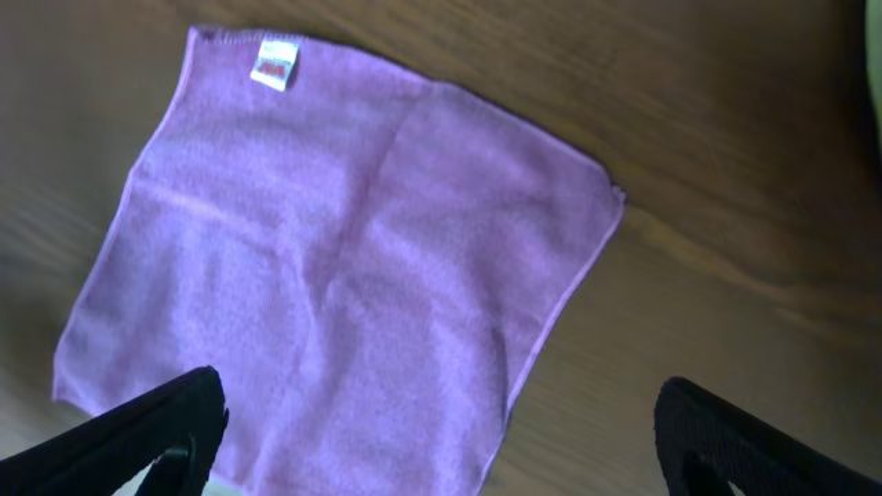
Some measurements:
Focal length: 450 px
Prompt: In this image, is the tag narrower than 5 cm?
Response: yes

